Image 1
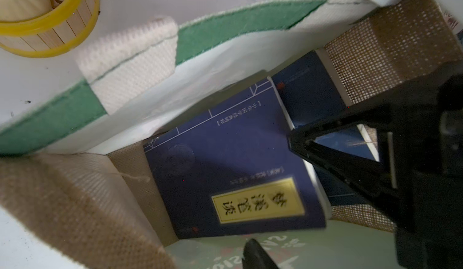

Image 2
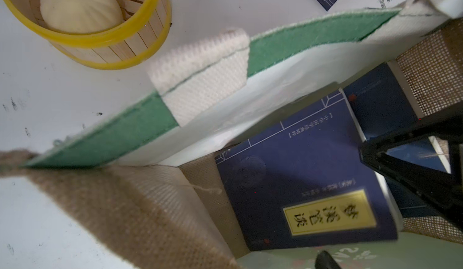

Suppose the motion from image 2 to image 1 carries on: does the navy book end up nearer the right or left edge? left
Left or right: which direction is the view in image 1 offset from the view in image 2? right
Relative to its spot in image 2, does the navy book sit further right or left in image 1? left
